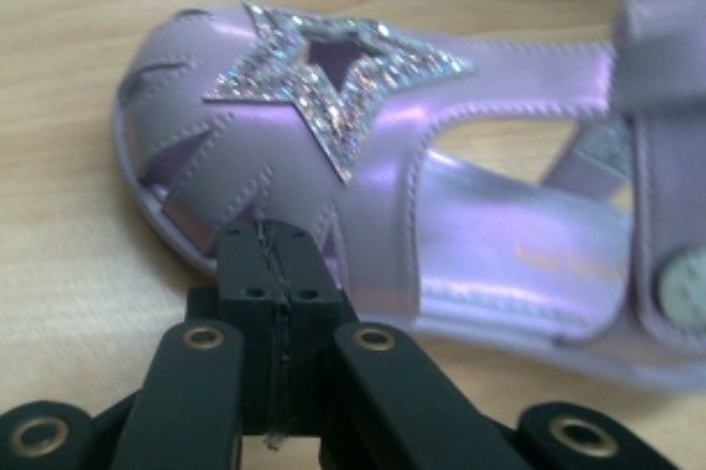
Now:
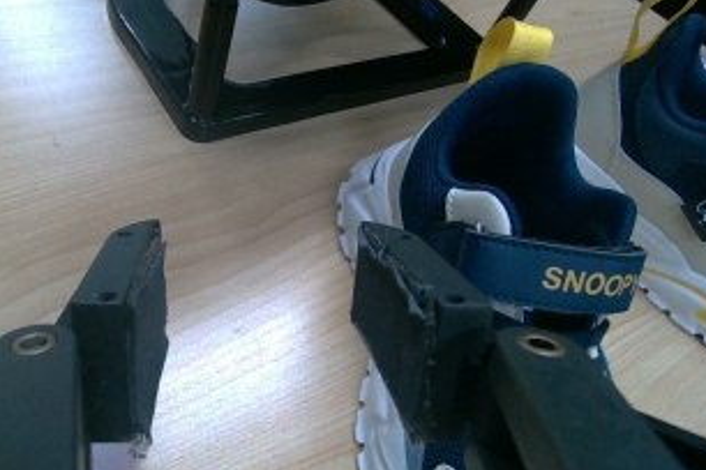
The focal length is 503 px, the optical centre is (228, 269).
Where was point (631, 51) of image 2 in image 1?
out of view
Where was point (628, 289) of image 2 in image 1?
out of view
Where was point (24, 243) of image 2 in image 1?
out of view
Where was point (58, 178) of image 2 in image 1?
out of view
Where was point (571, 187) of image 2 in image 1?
out of view
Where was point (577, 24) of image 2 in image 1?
out of view
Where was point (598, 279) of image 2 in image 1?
out of view
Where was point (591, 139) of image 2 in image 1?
out of view
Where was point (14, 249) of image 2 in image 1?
out of view
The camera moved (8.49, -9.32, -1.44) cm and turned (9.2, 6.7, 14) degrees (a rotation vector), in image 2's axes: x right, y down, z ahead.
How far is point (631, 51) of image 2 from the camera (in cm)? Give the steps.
Same point in image 1: out of view, so can't triangulate
Depth by eye ≈ 26.4 cm
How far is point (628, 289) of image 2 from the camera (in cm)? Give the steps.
Same point in image 1: out of view, so can't triangulate
Depth by eye ≈ 15.9 cm
